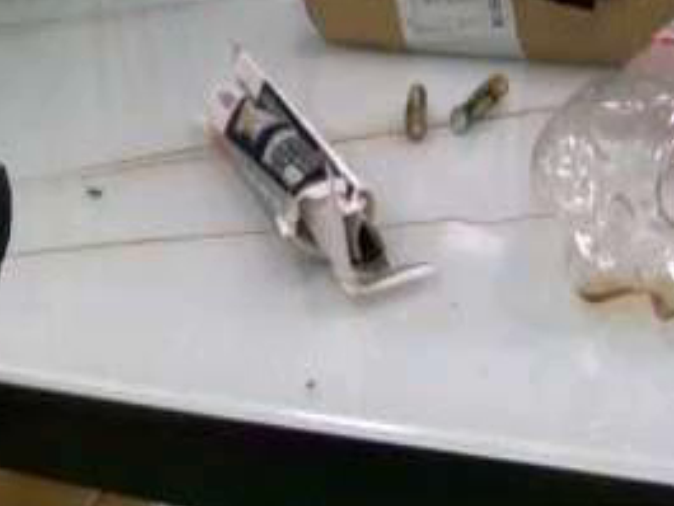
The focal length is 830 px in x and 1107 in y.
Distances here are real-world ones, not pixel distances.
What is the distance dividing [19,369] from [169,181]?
134mm

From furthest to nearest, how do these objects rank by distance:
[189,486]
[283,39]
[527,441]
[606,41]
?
1. [283,39]
2. [606,41]
3. [189,486]
4. [527,441]

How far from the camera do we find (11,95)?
58.9cm

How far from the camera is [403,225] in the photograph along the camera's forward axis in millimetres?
347

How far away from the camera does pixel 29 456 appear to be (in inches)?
12.21

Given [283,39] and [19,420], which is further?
[283,39]

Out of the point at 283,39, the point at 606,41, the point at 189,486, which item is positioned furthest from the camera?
the point at 283,39

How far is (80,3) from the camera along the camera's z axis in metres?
0.81

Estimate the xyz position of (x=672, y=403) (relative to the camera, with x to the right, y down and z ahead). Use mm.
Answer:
(95, 32, 244)

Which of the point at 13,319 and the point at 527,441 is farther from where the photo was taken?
the point at 13,319

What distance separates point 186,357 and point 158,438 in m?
0.02

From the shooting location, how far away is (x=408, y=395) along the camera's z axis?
0.26m

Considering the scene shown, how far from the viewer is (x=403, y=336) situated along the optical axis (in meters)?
0.29

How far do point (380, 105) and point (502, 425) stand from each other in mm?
234

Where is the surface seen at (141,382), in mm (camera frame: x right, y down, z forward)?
(-69, 34, 287)

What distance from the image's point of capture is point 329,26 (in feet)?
1.78

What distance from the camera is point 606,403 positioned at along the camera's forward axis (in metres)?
0.25

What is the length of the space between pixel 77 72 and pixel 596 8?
1.242ft

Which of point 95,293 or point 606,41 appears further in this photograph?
point 606,41

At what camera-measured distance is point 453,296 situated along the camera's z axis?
0.30m

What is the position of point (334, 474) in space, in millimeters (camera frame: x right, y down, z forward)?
(-1, 51, 260)

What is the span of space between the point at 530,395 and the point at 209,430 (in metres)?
0.10

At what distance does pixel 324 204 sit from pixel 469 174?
9.6 cm
